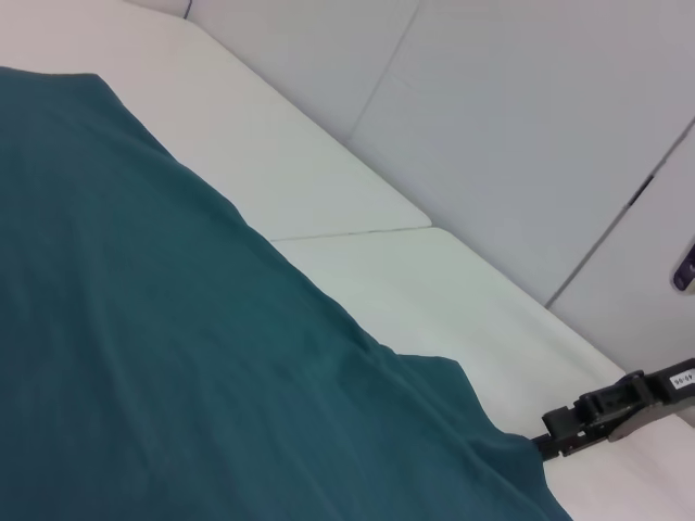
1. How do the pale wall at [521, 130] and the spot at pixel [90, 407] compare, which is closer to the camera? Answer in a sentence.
For the pale wall at [521, 130] versus the spot at pixel [90, 407], closer to the camera is the spot at pixel [90, 407].
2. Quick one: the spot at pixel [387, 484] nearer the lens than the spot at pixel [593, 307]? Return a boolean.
true
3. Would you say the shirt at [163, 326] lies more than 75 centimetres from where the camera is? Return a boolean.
false
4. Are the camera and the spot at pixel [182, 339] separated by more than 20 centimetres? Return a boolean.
true
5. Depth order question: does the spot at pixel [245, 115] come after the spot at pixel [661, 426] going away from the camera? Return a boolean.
true
